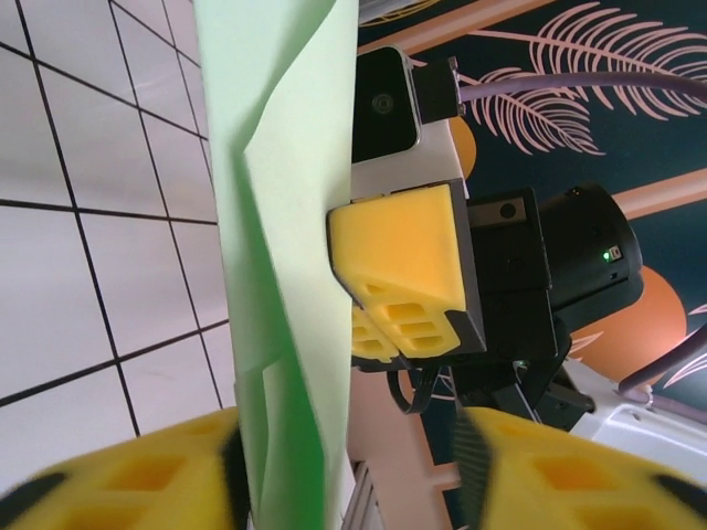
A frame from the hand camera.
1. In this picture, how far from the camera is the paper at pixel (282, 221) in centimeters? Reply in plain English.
Estimated at 8.3 centimetres.
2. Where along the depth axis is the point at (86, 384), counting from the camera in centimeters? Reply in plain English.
25.0 centimetres.
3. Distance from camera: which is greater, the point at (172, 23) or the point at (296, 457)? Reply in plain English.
That would be the point at (172, 23).
